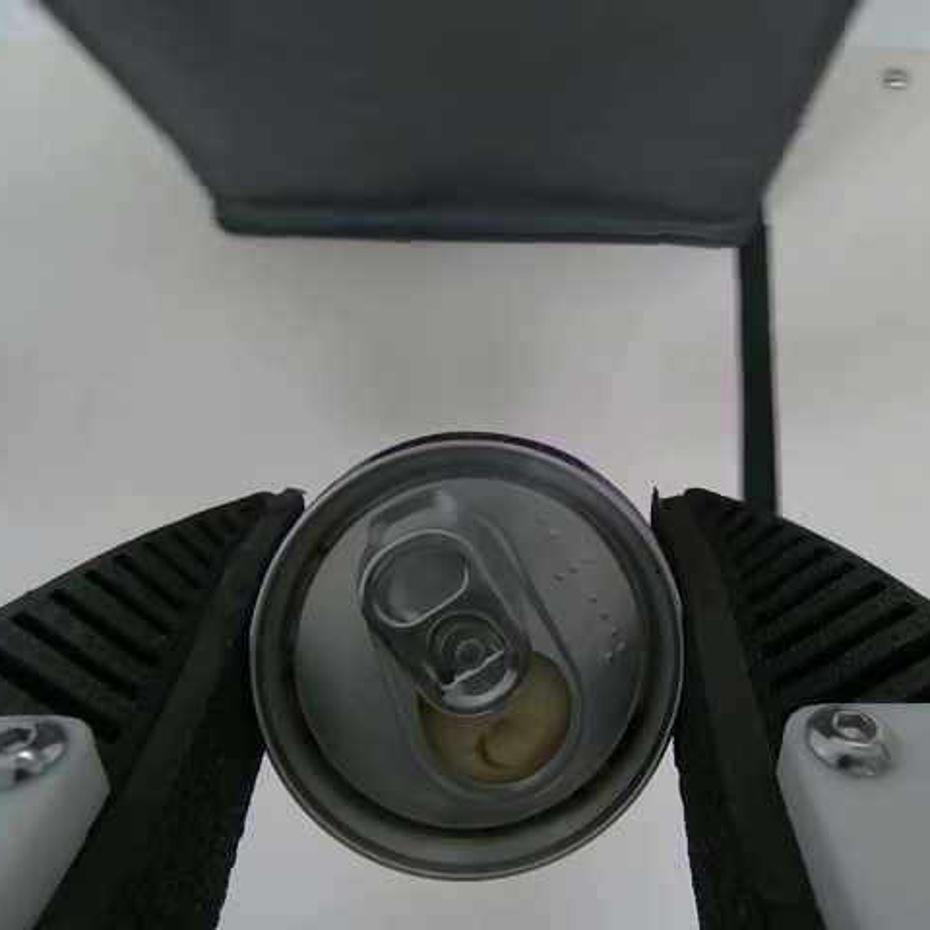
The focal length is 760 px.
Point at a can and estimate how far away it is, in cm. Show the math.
Pixel: (467, 628)
Endpoints: (467, 434), (467, 878)
Size in pixels = 878 − 434 = 444 px
Real size ≈ 5.5 cm
Depth = focal length × real size / size in pixels = 760 × 5.5 / 444 = 9.4 cm
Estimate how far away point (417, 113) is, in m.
0.320
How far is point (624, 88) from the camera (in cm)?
30.5
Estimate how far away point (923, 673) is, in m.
0.076
